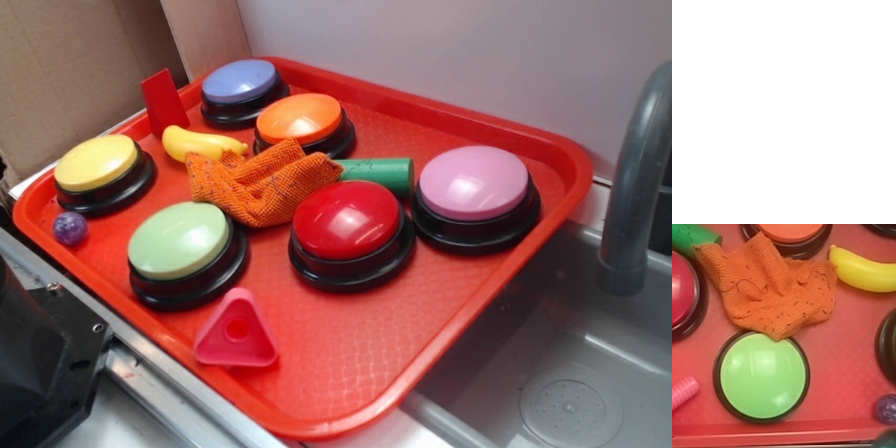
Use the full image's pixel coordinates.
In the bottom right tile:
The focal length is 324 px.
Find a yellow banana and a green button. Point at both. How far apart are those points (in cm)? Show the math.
Yellow banana: pixel (877, 272), depth ≈ 28.1 cm
Green button: pixel (761, 375), depth ≈ 26.1 cm
Gap in the image plane ≈ 13.7 cm
Depth gap = 28.1 - 26.1 = 2.0 cm
Straight-line distance = √(gap in the image plane² + depth gap²) = √(13.7² + 2.0²) = 13.8 cm
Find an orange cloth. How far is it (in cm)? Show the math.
Location: (769, 290)
Opposite edges: (695, 257), (832, 315)
Span in the image = √((832 - 695)² + (315 - 257)²) = 149 px
True span ≈ 12.9 cm
Depth = focal length · true span / span in the image = 324 · 12.9 / 149 = 28.1 cm
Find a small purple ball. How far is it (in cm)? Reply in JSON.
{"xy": [888, 411], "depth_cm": 28.4}
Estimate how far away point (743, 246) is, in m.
0.28
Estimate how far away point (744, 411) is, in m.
0.27
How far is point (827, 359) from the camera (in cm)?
29.9
